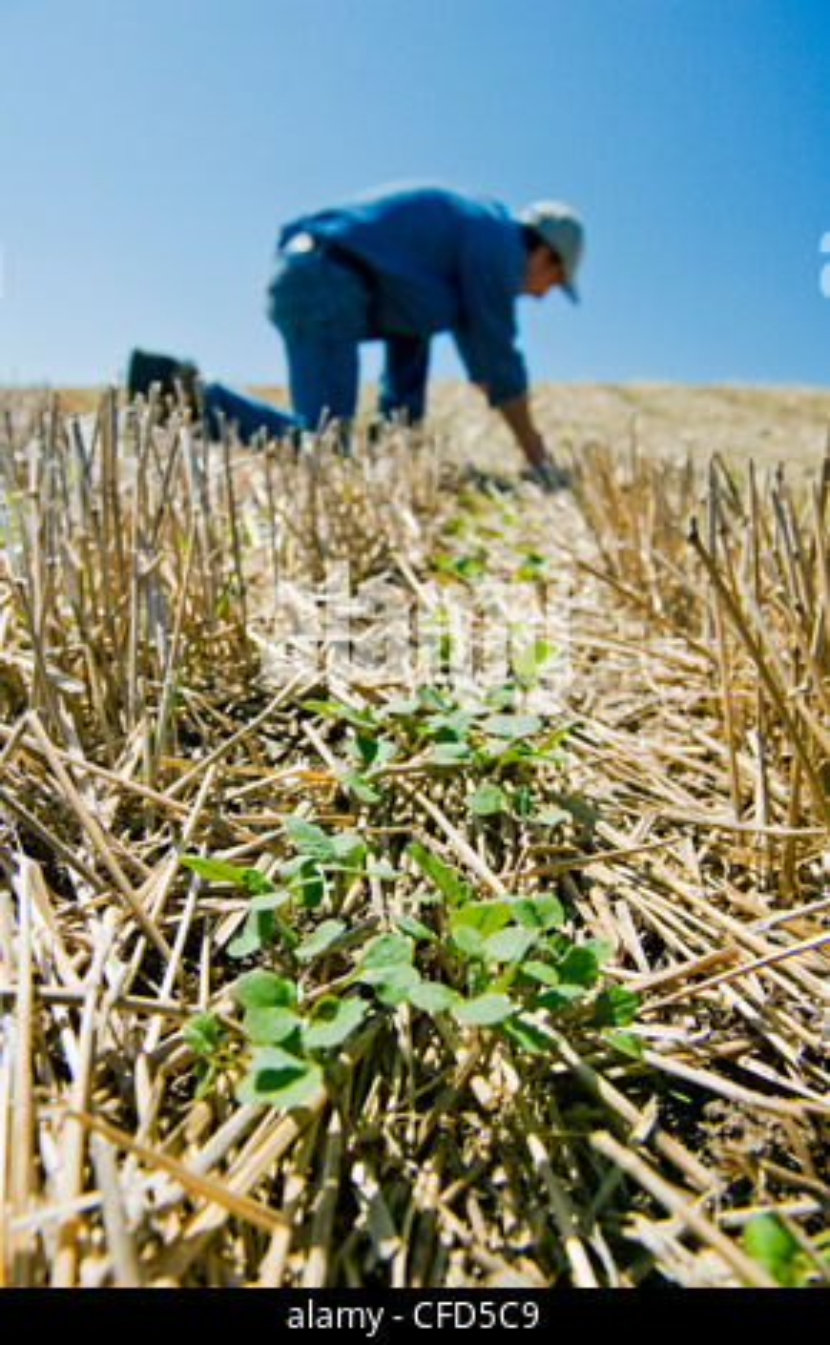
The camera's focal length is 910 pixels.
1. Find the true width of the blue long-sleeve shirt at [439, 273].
~0.57 metres
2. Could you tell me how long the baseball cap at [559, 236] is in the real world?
~0.27 metres
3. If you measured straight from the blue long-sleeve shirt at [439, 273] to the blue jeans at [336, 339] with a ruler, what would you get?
~0.35 metres
